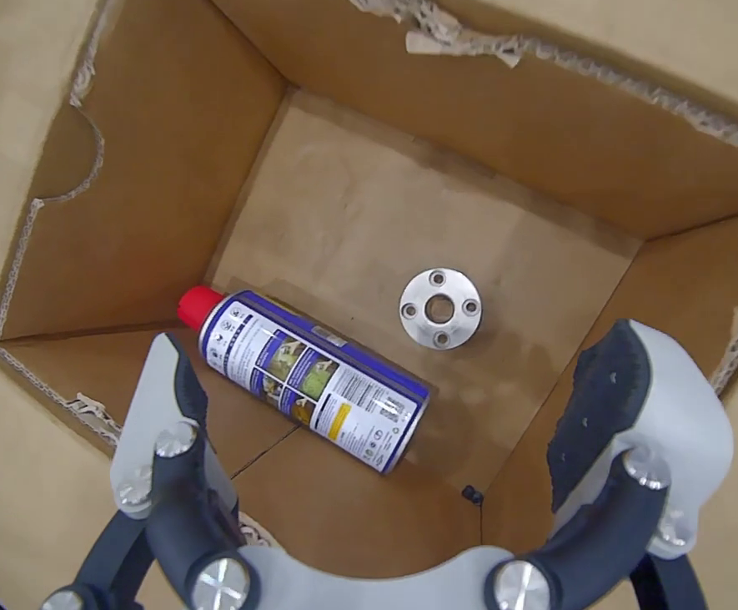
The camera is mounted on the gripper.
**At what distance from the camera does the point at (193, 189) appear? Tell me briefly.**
Looks like 0.287 m.

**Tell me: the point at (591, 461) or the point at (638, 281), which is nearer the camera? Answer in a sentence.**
Pretty sure it's the point at (591, 461).

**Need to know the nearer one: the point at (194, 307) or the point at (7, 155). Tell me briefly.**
the point at (7, 155)

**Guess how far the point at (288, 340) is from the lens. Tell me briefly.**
Maybe 0.264 m.

